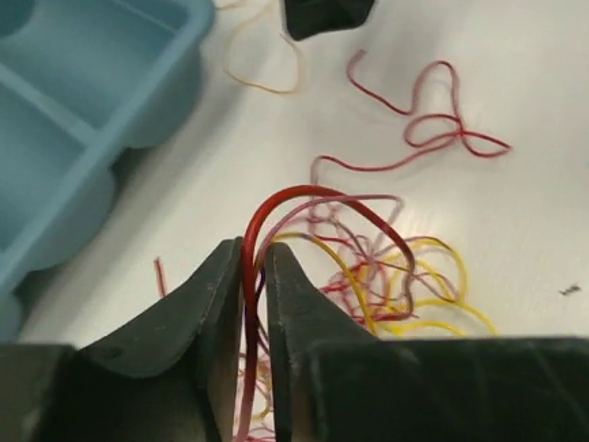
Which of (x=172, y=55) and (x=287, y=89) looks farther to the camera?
(x=287, y=89)

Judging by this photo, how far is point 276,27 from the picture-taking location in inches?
18.51

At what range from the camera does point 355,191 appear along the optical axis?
1.338ft

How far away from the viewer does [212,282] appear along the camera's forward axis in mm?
109

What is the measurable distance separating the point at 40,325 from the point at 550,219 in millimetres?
400

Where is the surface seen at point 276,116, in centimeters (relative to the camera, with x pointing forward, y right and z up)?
(44.3, -1.5, 8.8)

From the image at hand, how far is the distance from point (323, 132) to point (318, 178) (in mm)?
40

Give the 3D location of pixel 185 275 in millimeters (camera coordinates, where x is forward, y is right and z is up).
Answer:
(419, -86, -42)

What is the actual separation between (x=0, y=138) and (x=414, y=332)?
409mm

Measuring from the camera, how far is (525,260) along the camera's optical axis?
36.6 centimetres

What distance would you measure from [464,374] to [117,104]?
48.3 cm

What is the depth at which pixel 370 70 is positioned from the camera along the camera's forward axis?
436 millimetres

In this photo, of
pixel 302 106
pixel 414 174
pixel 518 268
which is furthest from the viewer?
pixel 302 106

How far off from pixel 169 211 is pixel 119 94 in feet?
0.415

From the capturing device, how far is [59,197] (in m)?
0.358

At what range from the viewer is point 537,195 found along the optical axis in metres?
0.376

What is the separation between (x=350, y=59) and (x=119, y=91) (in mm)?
211

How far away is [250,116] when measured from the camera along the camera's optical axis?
449mm

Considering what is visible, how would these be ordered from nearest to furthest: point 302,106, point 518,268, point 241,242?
point 241,242 → point 518,268 → point 302,106

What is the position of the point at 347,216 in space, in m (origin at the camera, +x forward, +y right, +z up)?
(0.403, 0.039, 0.004)

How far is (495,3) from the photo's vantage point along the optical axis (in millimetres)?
428

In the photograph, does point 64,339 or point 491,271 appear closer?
point 491,271
